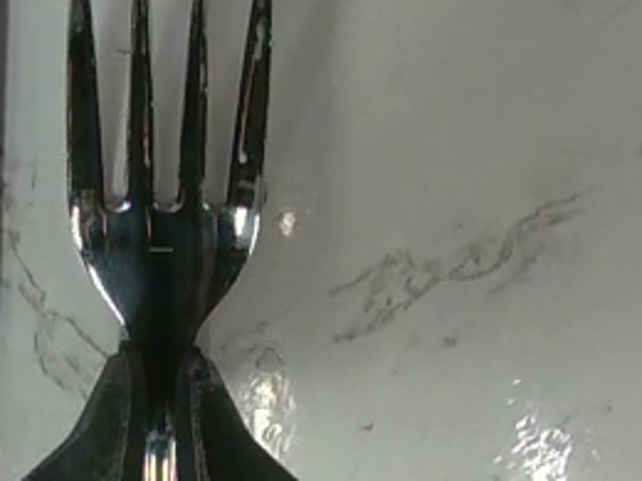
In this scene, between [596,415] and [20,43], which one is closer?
[20,43]

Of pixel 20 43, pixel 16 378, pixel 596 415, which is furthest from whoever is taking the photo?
pixel 596 415

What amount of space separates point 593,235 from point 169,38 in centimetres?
6.9

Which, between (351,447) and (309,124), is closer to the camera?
(309,124)

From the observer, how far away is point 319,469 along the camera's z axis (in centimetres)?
16.8

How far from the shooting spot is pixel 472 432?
6.58 inches

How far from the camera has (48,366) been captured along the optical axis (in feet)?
0.484

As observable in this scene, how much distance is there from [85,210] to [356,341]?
4.9 cm

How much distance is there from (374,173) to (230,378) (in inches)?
1.64

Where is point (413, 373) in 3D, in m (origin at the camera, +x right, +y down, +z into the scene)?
(0.014, 0.021, 0.158)

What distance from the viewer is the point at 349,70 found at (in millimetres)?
127

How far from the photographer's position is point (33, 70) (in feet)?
0.393

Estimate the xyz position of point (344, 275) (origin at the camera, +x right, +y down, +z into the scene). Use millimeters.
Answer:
(3, 5, 145)

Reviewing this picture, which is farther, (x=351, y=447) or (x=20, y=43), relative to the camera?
(x=351, y=447)

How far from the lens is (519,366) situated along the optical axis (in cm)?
16.0

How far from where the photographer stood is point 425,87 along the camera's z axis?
0.130 meters

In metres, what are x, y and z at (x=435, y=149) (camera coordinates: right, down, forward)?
(0.015, -0.012, 0.135)

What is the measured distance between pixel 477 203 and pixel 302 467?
5.7 cm

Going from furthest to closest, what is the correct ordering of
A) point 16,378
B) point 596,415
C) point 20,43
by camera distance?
point 596,415
point 16,378
point 20,43

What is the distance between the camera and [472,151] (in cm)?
13.6

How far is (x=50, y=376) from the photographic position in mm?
149
